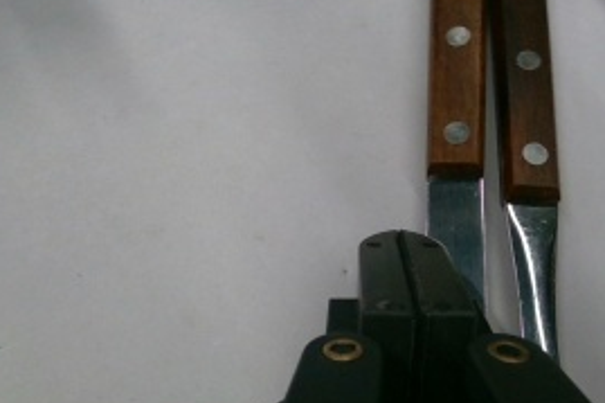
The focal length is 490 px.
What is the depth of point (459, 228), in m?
0.112
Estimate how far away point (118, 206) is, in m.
0.122
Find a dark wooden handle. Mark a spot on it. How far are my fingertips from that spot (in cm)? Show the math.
Where the fingertips would meet: pixel (386, 263), depth ~ 11.2 cm
Dark wooden handle: pixel (455, 93), depth ~ 11.9 cm
Forward = object depth - fingertip depth = 11.9 - 11.2 = 0.7 cm
Right of the fingertips ~ 1.7 cm
Down from the fingertips ~ -4.1 cm
Total distance = sqrt(forward**2 + right**2 + down**2) = sqrt(0.7**2 + 1.7**2 + (-4.1)**2) = 4.5 cm
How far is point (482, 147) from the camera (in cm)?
11.4
